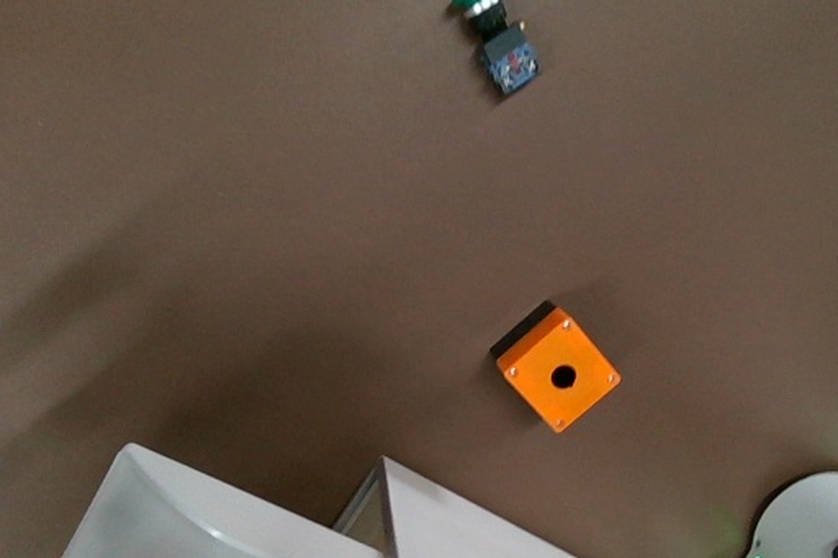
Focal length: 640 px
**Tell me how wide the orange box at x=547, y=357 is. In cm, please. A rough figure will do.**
That'd be about 10 cm.

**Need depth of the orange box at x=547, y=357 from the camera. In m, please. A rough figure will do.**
0.53 m or so.

